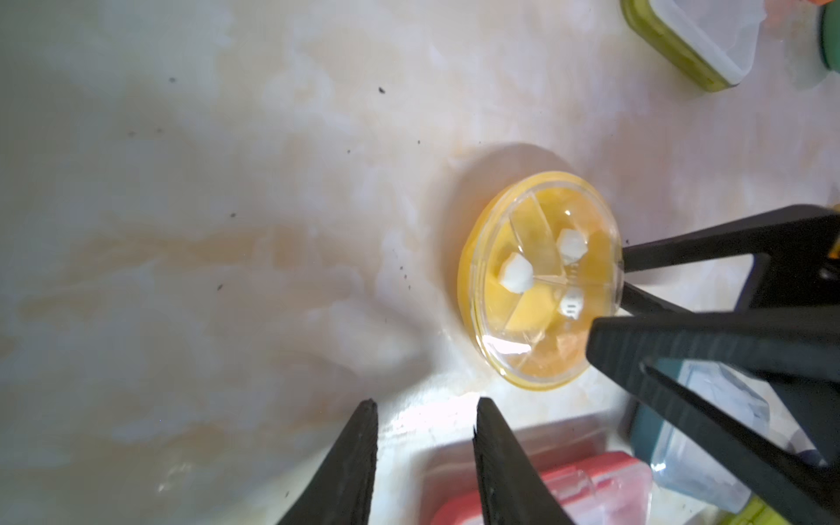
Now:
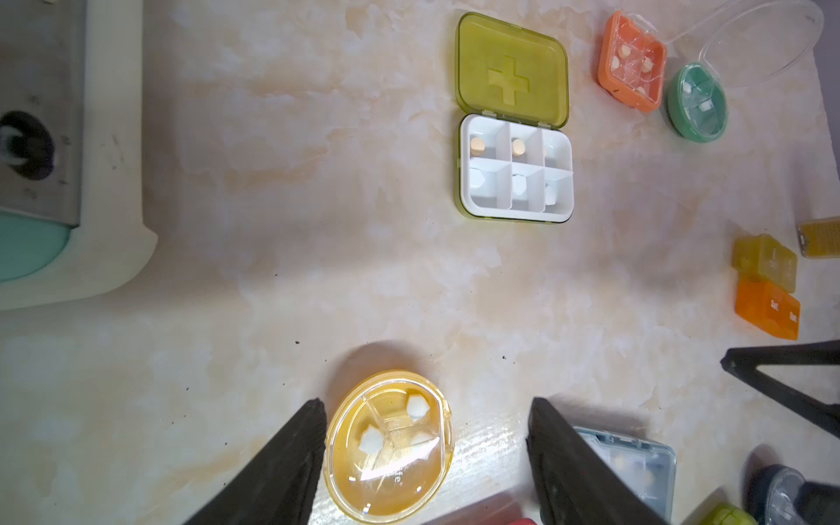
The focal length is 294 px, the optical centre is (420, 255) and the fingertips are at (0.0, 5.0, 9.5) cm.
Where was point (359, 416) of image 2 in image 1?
[499, 243]
